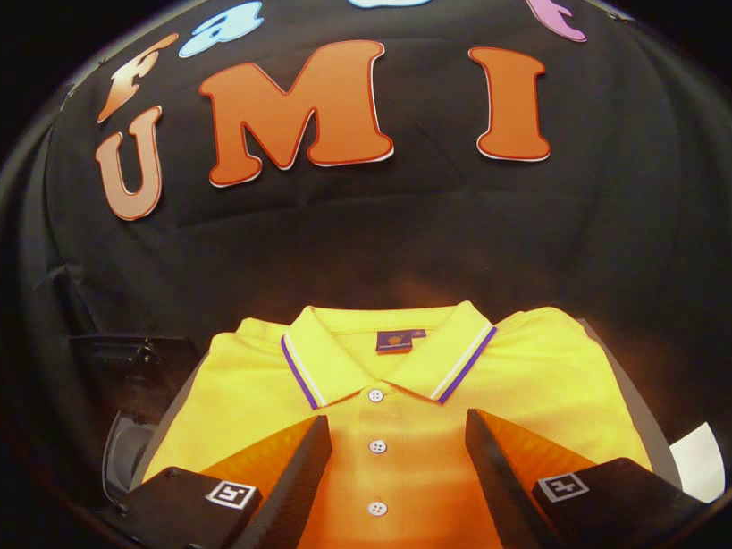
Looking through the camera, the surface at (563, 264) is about 619 mm away.
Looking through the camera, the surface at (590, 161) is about 490 mm away.
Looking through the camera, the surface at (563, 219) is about 566 mm away.
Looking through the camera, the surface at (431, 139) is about 509 mm away.
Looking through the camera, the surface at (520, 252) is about 612 mm away.
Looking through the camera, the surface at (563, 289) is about 651 mm away.
